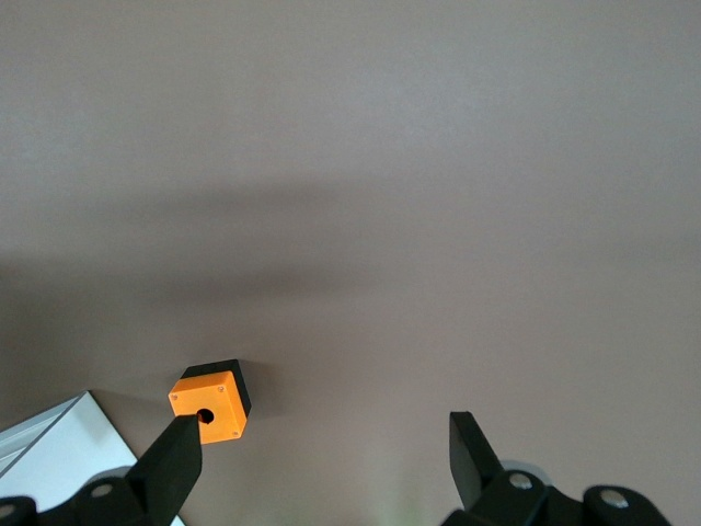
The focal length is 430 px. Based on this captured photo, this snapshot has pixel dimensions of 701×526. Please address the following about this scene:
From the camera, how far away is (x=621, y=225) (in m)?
0.519

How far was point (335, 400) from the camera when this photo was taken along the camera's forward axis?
0.587 m

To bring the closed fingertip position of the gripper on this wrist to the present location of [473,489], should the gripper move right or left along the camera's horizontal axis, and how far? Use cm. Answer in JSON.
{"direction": "right", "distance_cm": 4.6}

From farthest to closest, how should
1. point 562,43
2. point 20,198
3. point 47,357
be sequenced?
point 47,357 > point 20,198 > point 562,43

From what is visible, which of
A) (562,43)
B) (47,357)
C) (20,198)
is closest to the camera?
(562,43)

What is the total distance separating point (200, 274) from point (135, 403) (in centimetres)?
21.9

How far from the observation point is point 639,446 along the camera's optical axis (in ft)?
2.016

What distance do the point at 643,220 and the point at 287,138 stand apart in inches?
17.49

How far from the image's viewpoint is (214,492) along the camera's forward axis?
63.1cm

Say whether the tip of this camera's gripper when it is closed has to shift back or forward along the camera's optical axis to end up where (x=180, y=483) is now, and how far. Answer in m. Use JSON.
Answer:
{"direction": "back", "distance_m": 0.030}

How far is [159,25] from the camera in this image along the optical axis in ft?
1.486

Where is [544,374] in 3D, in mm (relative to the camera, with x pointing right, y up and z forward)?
(263, -150, 578)

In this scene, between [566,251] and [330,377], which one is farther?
[330,377]

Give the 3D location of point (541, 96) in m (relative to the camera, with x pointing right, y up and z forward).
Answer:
(0.214, 0.190, 0.477)

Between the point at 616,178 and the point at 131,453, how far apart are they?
0.741 metres

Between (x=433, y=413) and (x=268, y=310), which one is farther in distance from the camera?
(x=433, y=413)

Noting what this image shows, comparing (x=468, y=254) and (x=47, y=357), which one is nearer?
(x=468, y=254)

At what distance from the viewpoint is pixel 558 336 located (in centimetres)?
56.3

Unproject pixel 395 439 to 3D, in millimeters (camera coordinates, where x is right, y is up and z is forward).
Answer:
(62, -252, 607)

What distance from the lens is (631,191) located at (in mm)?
507

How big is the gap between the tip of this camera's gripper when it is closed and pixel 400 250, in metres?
0.377

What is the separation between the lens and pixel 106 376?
57.3cm

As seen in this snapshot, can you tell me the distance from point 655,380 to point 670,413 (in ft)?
0.206

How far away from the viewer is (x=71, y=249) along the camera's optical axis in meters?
0.522

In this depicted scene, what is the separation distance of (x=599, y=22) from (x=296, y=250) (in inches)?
16.65

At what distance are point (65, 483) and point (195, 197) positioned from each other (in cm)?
36.2

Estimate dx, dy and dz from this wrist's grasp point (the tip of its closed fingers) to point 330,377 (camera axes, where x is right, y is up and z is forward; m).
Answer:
(-0.020, -0.094, 0.413)
